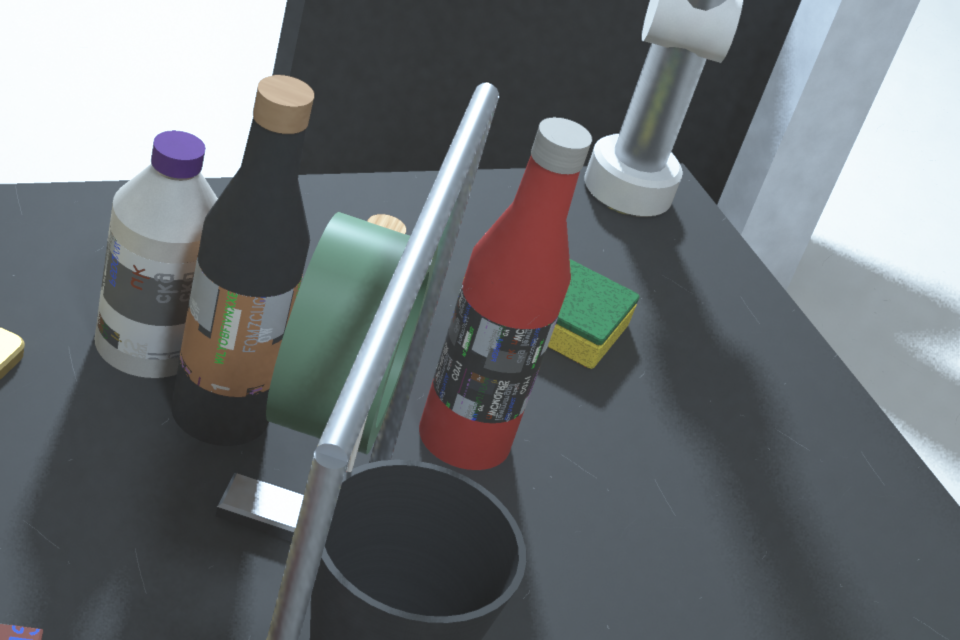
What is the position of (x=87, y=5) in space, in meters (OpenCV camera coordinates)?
(-0.618, -0.495, 2.543)

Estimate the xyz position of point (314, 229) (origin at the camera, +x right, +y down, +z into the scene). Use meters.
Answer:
(-0.118, -0.065, 1.156)

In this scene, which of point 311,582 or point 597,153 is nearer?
point 311,582

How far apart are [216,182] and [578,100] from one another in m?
1.149

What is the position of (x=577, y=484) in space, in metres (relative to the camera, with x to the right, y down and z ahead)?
(0.061, 0.103, 1.015)

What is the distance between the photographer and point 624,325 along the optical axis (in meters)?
1.142

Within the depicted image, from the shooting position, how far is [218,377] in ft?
3.053

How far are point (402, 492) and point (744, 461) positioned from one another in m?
0.458

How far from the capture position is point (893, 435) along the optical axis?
3.730 feet

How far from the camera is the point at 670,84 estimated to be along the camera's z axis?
1.215 m

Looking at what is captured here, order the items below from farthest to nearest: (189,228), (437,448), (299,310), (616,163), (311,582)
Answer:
(616,163) → (437,448) → (189,228) → (299,310) → (311,582)

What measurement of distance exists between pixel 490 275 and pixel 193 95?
1590mm

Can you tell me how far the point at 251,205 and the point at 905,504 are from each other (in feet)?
1.623

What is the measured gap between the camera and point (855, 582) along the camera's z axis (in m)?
1.008

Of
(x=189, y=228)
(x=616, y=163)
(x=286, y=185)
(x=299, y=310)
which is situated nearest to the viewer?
(x=299, y=310)

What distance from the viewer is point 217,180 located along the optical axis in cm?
117.3

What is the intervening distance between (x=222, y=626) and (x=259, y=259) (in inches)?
7.78

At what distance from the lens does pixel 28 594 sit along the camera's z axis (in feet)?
2.765

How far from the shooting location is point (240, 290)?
0.891 metres

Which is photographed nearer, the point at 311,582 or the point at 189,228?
the point at 311,582

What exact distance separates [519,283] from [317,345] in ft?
0.781

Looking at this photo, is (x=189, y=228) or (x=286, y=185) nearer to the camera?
(x=286, y=185)

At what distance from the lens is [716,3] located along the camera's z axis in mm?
1175
